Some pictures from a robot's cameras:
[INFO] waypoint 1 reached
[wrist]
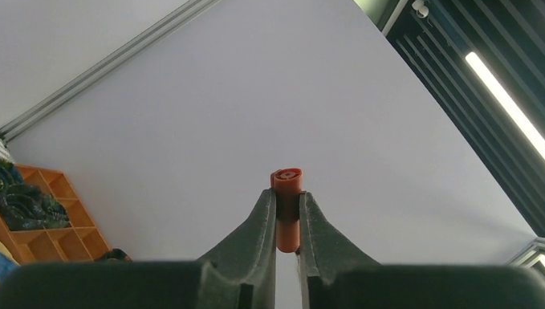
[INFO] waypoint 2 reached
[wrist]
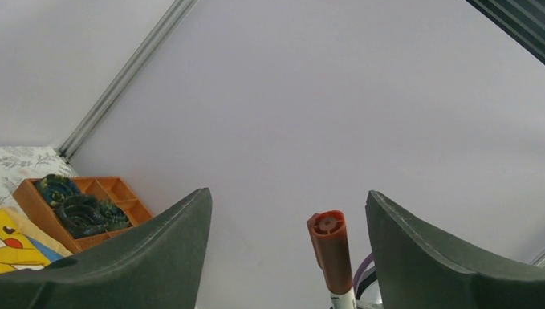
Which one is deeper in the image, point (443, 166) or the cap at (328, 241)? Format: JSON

{"estimate": "point (443, 166)"}

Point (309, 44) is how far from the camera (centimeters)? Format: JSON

{"estimate_cm": 81.7}

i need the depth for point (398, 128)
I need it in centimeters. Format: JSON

{"estimate_cm": 75.9}

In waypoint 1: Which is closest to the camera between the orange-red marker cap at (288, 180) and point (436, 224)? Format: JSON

{"estimate": "orange-red marker cap at (288, 180)"}

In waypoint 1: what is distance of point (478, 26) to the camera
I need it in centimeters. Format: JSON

{"estimate_cm": 201.5}

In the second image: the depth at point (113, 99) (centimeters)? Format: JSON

{"estimate_cm": 96.2}

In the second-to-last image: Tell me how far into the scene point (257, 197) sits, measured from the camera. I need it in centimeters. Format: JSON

{"estimate_cm": 88.3}

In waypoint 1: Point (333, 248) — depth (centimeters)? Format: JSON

{"estimate_cm": 8.3}

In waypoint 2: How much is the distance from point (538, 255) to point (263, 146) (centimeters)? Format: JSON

{"estimate_cm": 64.9}

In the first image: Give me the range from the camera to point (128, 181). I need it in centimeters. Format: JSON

{"estimate_cm": 91.3}

